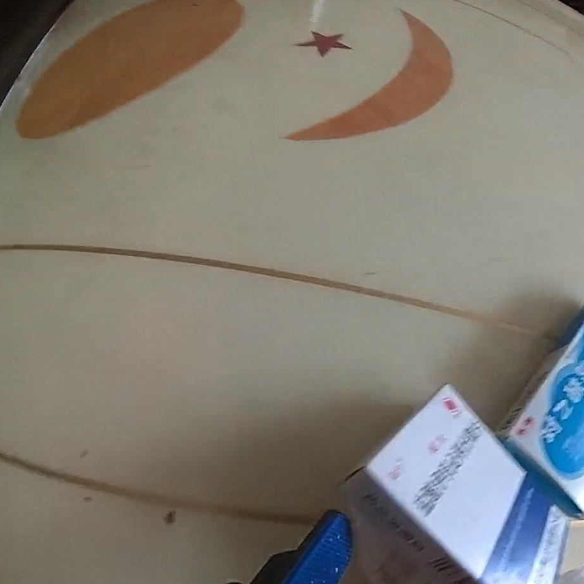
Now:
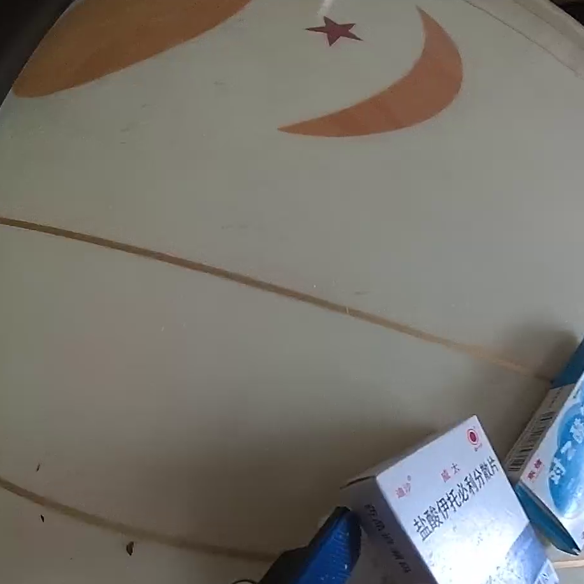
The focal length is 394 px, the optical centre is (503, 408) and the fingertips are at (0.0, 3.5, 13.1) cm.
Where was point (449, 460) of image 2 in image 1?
[435, 432]
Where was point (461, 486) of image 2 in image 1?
[451, 455]
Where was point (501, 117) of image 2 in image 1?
[494, 105]
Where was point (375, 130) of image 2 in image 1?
[372, 129]
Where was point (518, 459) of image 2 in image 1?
[510, 417]
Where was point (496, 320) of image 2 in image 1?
[498, 288]
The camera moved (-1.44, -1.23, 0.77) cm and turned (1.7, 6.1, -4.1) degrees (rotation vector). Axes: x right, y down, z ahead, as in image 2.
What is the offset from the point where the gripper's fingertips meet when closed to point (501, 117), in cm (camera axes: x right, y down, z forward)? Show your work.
Match in image 1: (494, 105)
Lens distortion: too large to triangulate
Depth by eye ≈ 21.4 cm
Right of the camera ≈ -0.1 cm
Down from the camera ≈ -19.7 cm
From the fingertips = (right, down, depth) − fingertips = (-0.1, -19.7, 21.4) − (0.0, 3.5, 13.1) = (-0.1, -23.2, 8.3) cm
Is that point where the fingertips would close? no
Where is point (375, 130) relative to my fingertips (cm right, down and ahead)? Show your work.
Match in image 1: (372, 129)
Lens distortion: large, but it has little effect on this depth
With the camera's turn undone = (372, 129) rotated by (-1.7, -6.1, 4.1) degrees = (348, 126)
Parallax in x = 348 − 375 = -27 px
Pixels from centre = 348 − 503 = -155 px
Depth = (focal length × move right − pixels from centre × move ahead) ÷ parallax = (394 × (-1.44) − (-155) × 0.77) ÷ (-27) = (-567.36 − (-119.35)) ÷ (-27) = -448.01 ÷ (-27) = 16.6 cm
Right of the camera ≈ -7.0 cm
Down from the camera ≈ -15.1 cm
From the fingertips = (right, down, depth) − fingertips = (-7.0, -15.1, 16.6) − (0.0, 3.5, 13.1) = (-7.0, -18.6, 3.5) cm
Is that point where the fingertips would close? no
